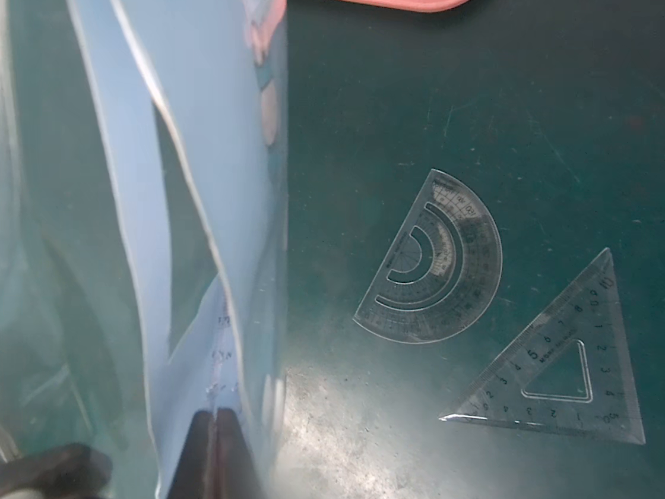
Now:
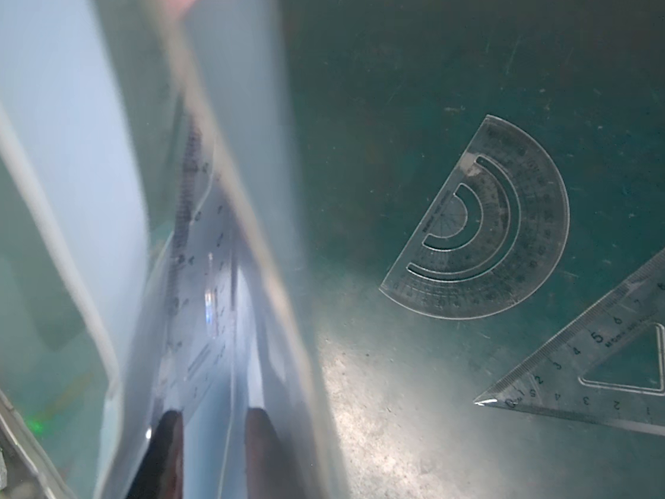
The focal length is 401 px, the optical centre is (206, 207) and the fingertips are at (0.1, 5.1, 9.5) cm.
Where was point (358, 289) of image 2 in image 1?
[336, 319]
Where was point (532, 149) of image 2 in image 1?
[469, 196]
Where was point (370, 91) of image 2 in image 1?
[338, 149]
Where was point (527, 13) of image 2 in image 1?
[456, 88]
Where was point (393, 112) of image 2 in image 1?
[357, 167]
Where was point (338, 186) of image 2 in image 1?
[314, 230]
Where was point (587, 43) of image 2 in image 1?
[503, 111]
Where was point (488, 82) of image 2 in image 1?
[431, 142]
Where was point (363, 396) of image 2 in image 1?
[344, 418]
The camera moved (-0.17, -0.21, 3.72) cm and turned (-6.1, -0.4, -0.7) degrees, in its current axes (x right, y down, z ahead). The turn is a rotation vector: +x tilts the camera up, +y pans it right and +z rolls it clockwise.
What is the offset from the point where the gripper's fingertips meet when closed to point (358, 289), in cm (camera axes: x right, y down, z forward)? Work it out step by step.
Match in image 1: (336, 319)
Lens distortion: small
Without the rotation = (336, 319) rotated by (6.1, 0.4, 0.7) degrees = (335, 276)
Disparity in x = 335 - 358 = -23 px
Pixels from centre = 335 - 206 = 129 px
Depth = (focal length × move right - pixels from centre × move ahead) / disparity = (401 × (-0.17) - 129 × 3.72) / (-23) = (-68.17 - 479.88) / (-23) = -548.05 / (-23) = 23.8 cm
Right of the camera ≈ 9.1 cm
Down from the camera ≈ 4.5 cm
Offset = (right, down, depth) - fingertips = (9.1, 4.5, 23.8) - (0.1, 5.1, 9.5) = (9.0, -0.6, 14.3) cm
Between the fingers? no
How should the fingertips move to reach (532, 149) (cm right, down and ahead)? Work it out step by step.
Match in image 1: (469, 196)
Lens distortion: small
Without the rotation = (469, 196) rotated by (6.1, 0.4, 0.7) degrees = (476, 156)
Disparity in x = 476 - 532 = -56 px
Pixels from centre = 476 - 206 = 270 px
Depth = (focal length × move right - pixels from centre × move ahead) / disparity = (401 × (-0.17) - 270 × 3.72) / (-56) = (-68.17 - 1004.4) / (-56) = -1072.57 / (-56) = 19.2 cm
Right of the camera ≈ 15.7 cm
Down from the camera ≈ -2.5 cm
Offset = (right, down, depth) - fingertips = (15.7, -2.5, 19.2) - (0.1, 5.1, 9.5) = (15.6, -7.6, 9.7) cm
Between the fingers? no
